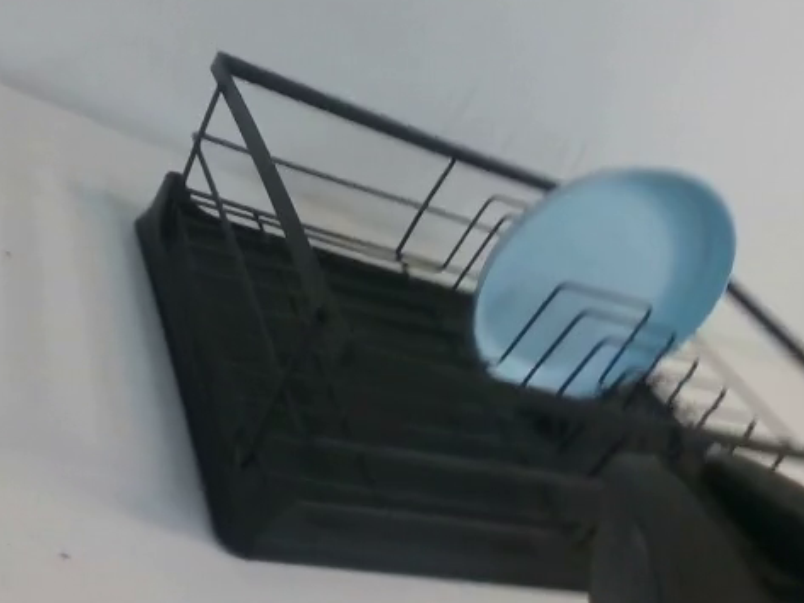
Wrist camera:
1. Set the gripper width for the plate: how wide is it, in centimeters? Leave out the unit.
17.8
2. Looking at this photo, what's the depth of the plate, in centimeters? Leave out the unit.
68.5
